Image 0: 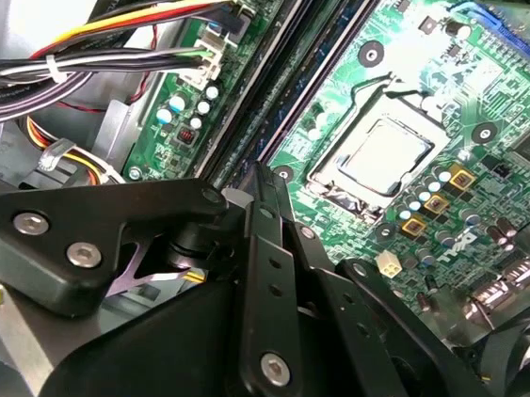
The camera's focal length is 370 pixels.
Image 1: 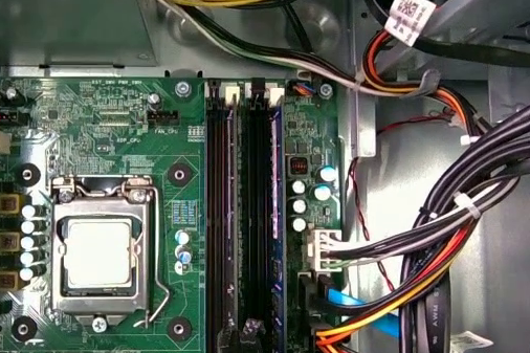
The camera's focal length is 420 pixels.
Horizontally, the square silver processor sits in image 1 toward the left.
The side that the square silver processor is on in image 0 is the right.
